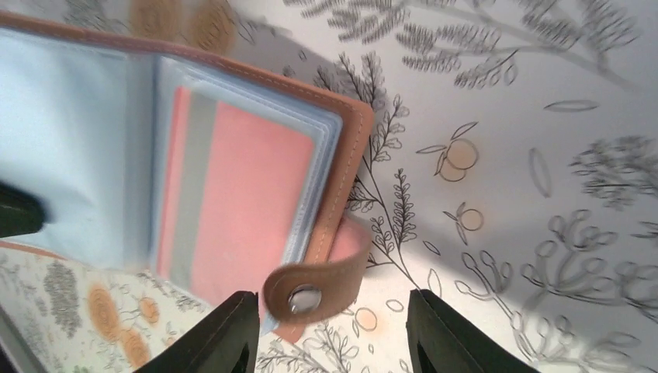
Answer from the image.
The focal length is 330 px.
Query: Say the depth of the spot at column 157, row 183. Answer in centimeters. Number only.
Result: 13.0
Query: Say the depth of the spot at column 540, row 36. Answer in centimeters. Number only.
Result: 8.9
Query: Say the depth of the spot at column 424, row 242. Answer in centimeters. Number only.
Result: 11.2
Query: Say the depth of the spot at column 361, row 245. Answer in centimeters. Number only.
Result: 11.8
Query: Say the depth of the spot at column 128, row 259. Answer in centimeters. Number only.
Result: 14.4
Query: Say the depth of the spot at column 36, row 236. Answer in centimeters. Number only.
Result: 13.5
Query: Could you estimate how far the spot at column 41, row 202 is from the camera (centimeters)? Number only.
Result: 12.5
